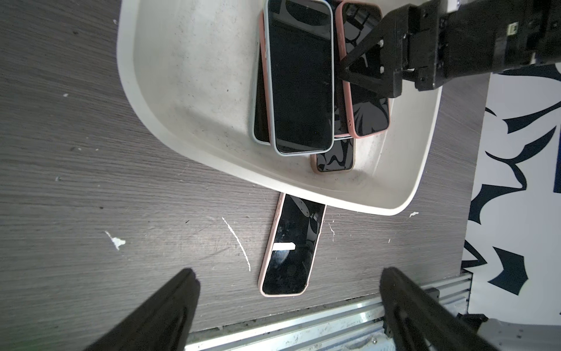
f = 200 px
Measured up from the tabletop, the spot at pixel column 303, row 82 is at 4.7 centimeters.
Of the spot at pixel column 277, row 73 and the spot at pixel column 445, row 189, the spot at pixel column 277, row 73 is higher.
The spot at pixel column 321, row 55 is 5.1 centimeters above the tabletop.
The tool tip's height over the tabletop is 15.2 centimeters.
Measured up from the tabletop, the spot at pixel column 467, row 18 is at 15.6 centimeters.
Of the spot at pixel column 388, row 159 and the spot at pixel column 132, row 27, the spot at pixel column 388, row 159 is lower.
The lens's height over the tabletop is 23.2 centimeters.
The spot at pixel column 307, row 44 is 4.8 centimeters above the tabletop.
